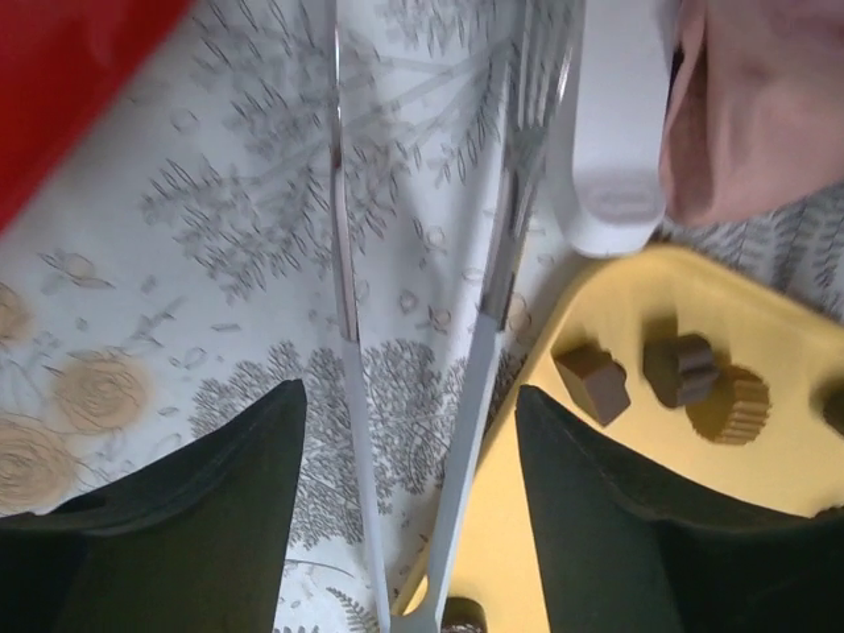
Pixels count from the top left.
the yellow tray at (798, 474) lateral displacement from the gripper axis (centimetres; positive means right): +17.0
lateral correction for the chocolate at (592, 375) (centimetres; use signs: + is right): +6.1
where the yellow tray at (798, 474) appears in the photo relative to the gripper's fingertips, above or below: below
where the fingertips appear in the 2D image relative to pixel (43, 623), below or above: above
